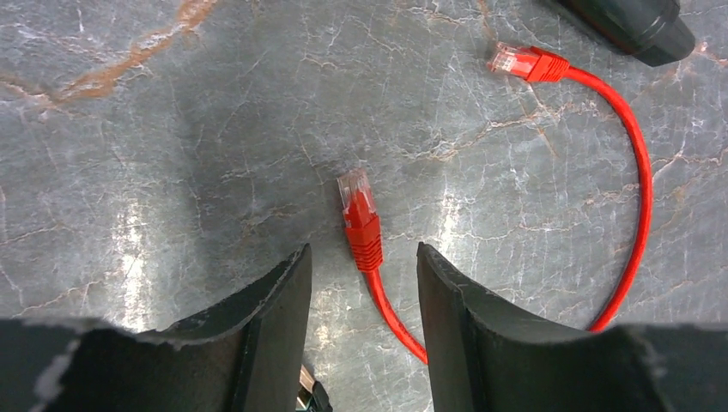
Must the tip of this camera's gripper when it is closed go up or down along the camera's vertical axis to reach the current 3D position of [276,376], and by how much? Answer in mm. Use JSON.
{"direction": "down", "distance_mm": 22}

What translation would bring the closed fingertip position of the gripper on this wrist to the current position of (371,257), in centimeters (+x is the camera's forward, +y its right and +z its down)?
(0.7, 0.3, 0.3)

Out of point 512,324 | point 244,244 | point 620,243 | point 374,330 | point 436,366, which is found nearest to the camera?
point 512,324

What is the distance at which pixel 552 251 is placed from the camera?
0.690ft

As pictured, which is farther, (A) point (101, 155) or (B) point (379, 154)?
(B) point (379, 154)

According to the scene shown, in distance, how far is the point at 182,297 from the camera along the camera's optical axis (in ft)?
0.453

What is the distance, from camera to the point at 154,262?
132 mm

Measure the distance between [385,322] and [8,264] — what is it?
13.9 centimetres

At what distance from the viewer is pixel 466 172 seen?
17.7 cm

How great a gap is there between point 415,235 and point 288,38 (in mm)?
98

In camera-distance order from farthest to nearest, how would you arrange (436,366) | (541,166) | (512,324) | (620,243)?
(620,243), (541,166), (436,366), (512,324)

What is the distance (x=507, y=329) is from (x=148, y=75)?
0.130 meters

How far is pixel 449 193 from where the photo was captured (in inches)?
6.91

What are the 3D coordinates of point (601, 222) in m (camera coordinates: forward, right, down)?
(0.222, 0.139, 0.009)

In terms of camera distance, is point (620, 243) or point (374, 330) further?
point (620, 243)

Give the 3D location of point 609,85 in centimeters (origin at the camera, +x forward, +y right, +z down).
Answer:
(19.8, 12.8, -6.6)

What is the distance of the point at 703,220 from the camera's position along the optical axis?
0.870 feet

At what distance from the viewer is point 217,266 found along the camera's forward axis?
0.141m

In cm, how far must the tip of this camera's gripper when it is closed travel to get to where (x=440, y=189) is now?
5.0

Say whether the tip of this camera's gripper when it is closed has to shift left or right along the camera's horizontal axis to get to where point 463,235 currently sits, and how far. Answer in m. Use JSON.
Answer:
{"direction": "right", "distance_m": 0.048}

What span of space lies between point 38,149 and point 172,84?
0.044 metres

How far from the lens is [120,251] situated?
0.127m

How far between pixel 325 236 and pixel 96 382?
0.120 meters

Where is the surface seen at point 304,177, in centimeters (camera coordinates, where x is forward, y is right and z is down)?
(14.7, -2.6, -1.2)

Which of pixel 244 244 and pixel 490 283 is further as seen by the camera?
pixel 490 283

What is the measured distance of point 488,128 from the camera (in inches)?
6.98

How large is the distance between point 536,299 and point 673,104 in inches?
5.93
